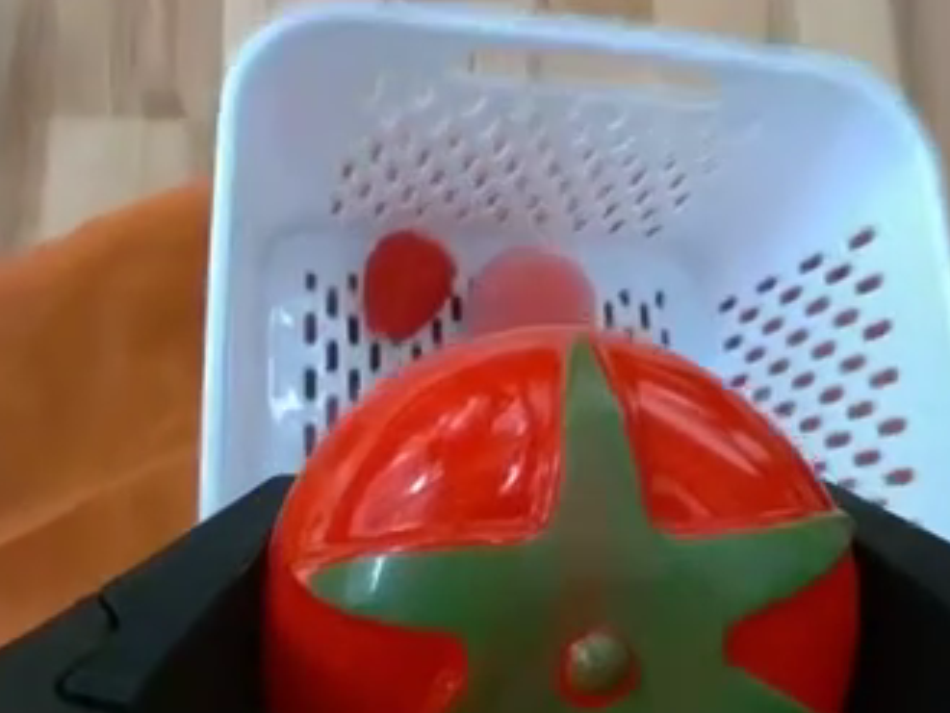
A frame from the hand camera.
| the red toy tomato at <561, 627> depth from viewpoint | 73mm |
